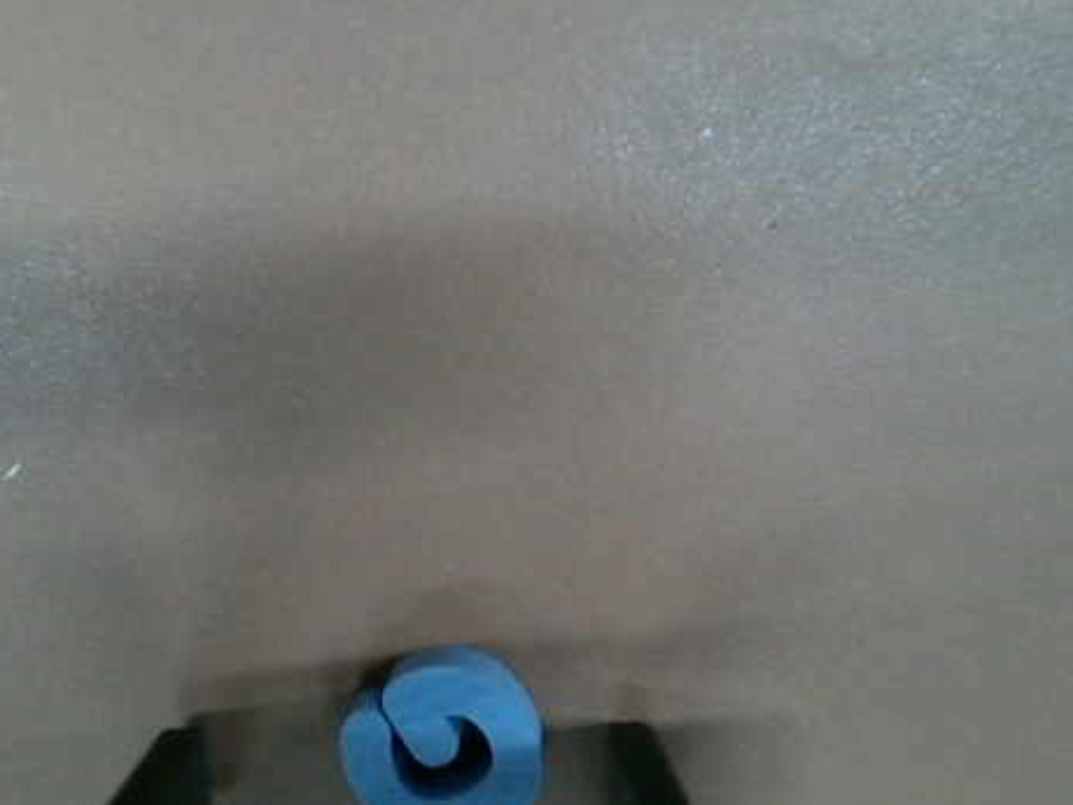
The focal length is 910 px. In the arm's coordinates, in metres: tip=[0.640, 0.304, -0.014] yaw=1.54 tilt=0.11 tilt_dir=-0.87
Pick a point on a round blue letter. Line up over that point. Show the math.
Round blue letter: pixel (439, 743)
Going straight down, the gripper lands at: (405, 759)
Error right in the image ≈ 0.009 m
Error up in the image ≈ 0.013 m
Image right, in the arm's axes = (cos(yaw), sin(yaw)) = (cos(1.54), sin(1.54)) = (0.031, 1.000)
Image up, in the arm's axes = (-sin(yaw), cos(yaw)) = (-1.000, 0.031)
Move = error right · image right + error up · image up = 0.009 · (0.031, 1.000) + 0.013 · (-1.000, 0.031) = (-0.013, 0.009) m
Goal = tip + move = (0.640, 0.304) + (-0.013, 0.009) = (0.627, 0.313) m
Length of the move = √((-0.013)² + 0.009²) = 0.016 m
Lined up to begin with (within 0.02 m)? 0.016 < 0.02, so yes
